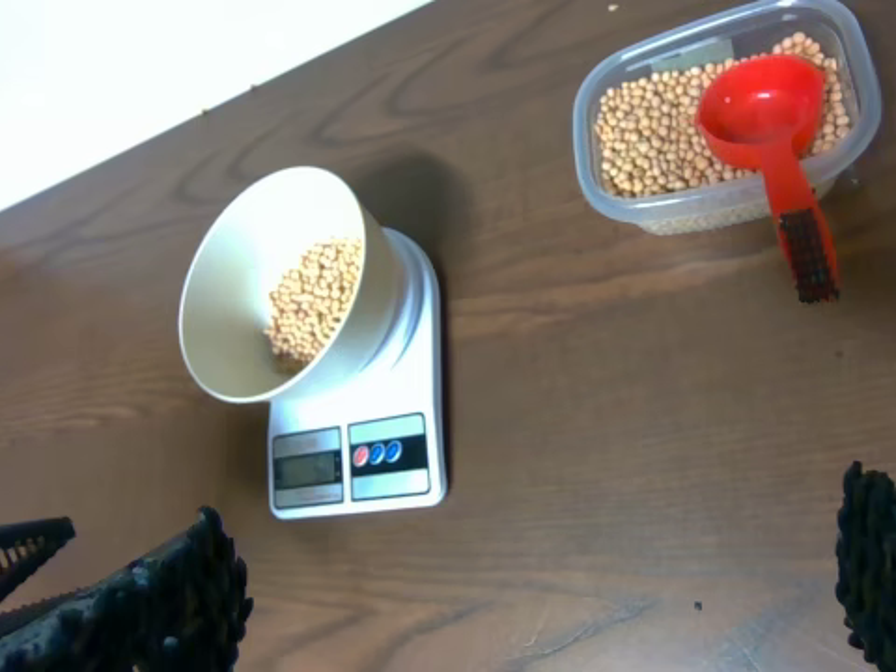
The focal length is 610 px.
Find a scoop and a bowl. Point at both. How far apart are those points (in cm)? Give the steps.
Scoop: pixel (760, 101), depth ≈ 34.6 cm
Bowl: pixel (295, 211), depth ≈ 44.9 cm
Gap in the image plane ≈ 30.7 cm
Depth gap = 44.9 − 34.6 = 10.3 cm
Distance = √(gap in the image plane² + depth gap²) = √(30.7² + 10.3²) = 32.4 cm
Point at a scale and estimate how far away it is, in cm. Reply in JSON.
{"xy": [355, 439], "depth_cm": 43.5}
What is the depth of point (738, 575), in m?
0.324
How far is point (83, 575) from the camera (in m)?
0.548
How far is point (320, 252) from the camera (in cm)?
46.4
